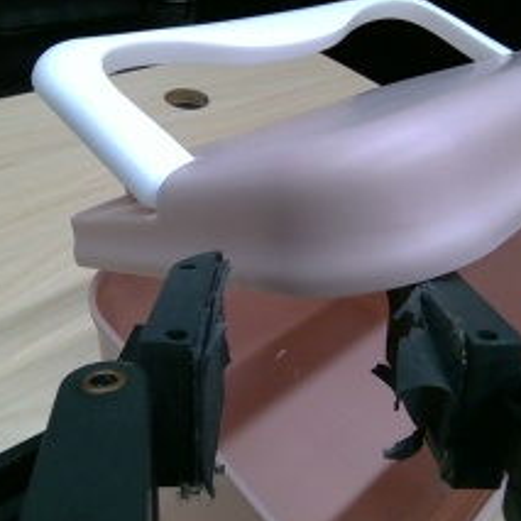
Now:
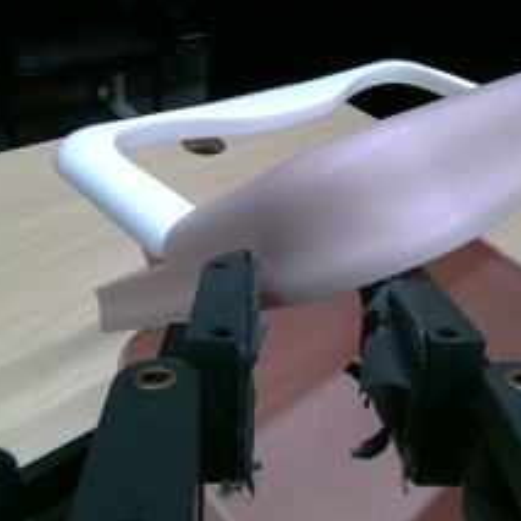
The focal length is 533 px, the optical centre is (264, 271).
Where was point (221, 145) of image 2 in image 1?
[205, 100]
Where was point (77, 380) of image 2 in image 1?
[54, 326]
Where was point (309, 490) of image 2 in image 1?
[289, 432]
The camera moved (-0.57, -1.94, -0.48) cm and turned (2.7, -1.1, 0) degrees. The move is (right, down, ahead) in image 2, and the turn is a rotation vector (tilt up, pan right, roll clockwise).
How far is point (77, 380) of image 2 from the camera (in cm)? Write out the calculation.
In image 1: (54, 326)
Lens distortion: small
Without the rotation = (54, 326) rotated by (-2.7, 1.1, 0) degrees = (65, 351)
Parallax in y = 351 - 380 = -29 px
Pixels from centre = 351 - 271 = 80 px
Depth = (focal length · move down - pixels from centre · move ahead) / parallax = (533 · (-1.94) - 80 · (-0.48)) / (-29) = (-1034.02 - (-38.4)) / (-29) = -995.62 / (-29) = 34.3 cm
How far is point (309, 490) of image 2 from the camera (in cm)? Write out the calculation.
In image 1: (289, 432)
Lens distortion: small
Without the rotation = (289, 432) rotated by (-2.7, 1.1, 0) degrees = (300, 460)
Parallax in y = 460 - 490 = -30 px
Pixels from centre = 460 - 271 = 189 px
Depth = (focal length · move down - pixels from centre · move ahead) / parallax = (533 · (-1.94) - 189 · (-0.48)) / (-30) = (-1034.02 - (-90.72)) / (-30) = -943.3 / (-30) = 31.4 cm
